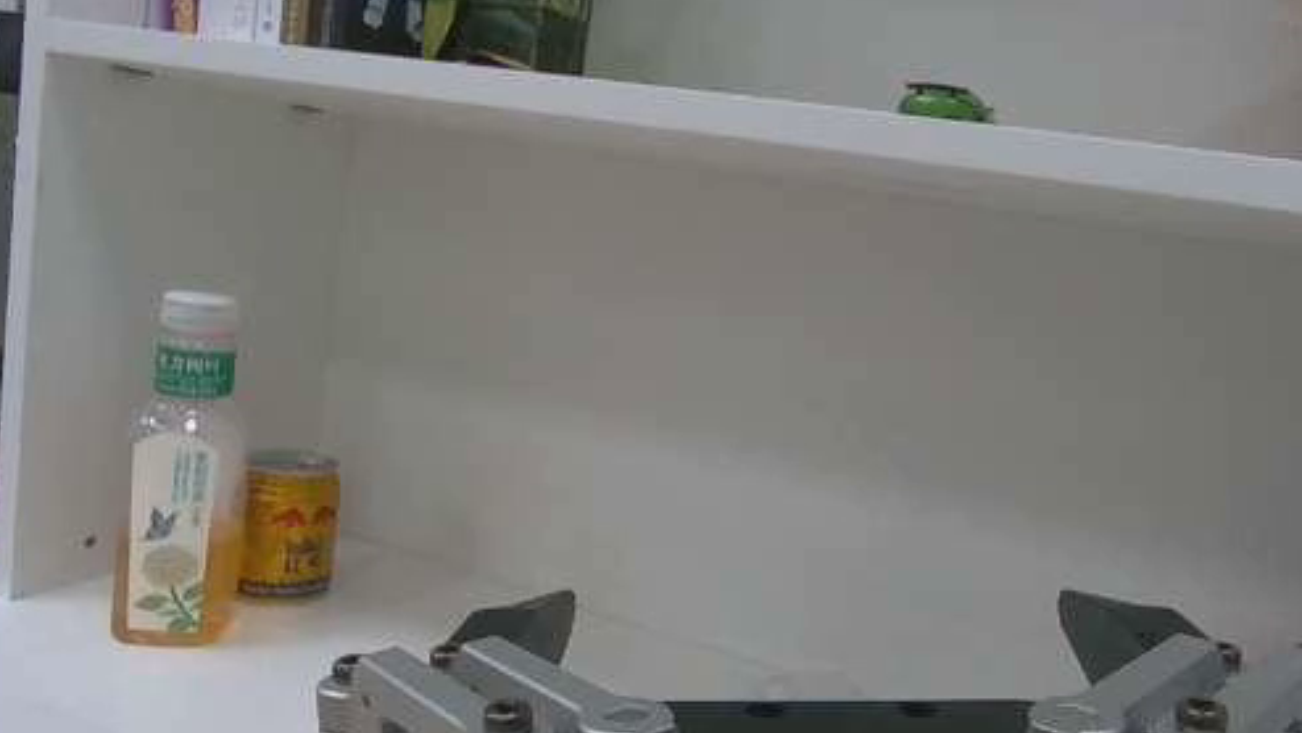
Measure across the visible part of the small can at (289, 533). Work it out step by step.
True size ≈ 9.4 cm
Endpoints: (285, 598), (295, 453)
Apparent size = √((295 − 285)² + (598 − 453)²) = 145 px
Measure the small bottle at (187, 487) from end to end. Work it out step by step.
True size ≈ 20.3 cm
Endpoints: (169, 644), (210, 293)
Apparent size = √((210 − 169)² + (644 − 293)²) = 353 px
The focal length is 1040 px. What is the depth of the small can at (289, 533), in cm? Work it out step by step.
Distance = focal length × true size / apparent size = 1040 × 9.4 / 145 = 67.4 cm
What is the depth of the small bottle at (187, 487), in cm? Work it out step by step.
Distance = focal length × true size / apparent size = 1040 × 20.3 / 353 = 59.8 cm
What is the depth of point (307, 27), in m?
0.575
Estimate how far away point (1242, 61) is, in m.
0.576
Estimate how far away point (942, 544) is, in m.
0.657
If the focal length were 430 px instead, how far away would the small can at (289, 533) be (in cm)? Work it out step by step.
Distance = focal length × true size / apparent size = 430 × 9.4 / 145 = 27.9 cm
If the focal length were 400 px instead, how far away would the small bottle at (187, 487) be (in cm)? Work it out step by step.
Distance = focal length × true size / apparent size = 400 × 20.3 / 353 = 23.0 cm
